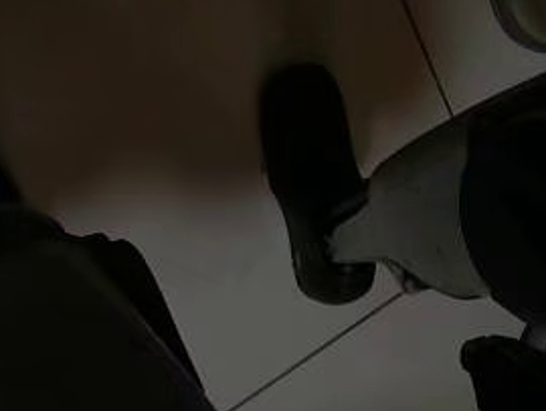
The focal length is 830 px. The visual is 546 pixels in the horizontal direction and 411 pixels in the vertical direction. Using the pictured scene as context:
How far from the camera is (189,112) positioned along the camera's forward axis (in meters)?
0.604

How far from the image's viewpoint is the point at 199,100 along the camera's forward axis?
1.988 feet

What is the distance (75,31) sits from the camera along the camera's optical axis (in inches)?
22.06

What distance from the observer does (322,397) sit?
68.7 centimetres

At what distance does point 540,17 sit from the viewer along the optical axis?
2.209ft

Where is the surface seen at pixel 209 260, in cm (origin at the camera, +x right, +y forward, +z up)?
(-4.9, 63.0, -4.2)

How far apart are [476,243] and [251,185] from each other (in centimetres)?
31.4

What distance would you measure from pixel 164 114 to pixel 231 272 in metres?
0.133

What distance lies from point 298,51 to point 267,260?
0.527 feet

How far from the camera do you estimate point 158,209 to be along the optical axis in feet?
1.990

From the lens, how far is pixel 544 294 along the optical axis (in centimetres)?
30.6

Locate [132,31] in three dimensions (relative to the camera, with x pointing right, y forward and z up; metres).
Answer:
(-0.099, 0.576, 0.122)

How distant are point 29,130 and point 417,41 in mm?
307

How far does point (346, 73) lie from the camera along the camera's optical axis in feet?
2.122

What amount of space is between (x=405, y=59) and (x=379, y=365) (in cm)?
25.2

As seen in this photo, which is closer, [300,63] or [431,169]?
[431,169]

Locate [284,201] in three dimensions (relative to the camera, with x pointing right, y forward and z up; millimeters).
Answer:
(7, 616, 3)

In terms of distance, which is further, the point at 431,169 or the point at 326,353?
the point at 326,353

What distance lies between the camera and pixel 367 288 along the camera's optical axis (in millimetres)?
623

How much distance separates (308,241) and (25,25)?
0.250m

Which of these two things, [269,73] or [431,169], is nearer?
[431,169]
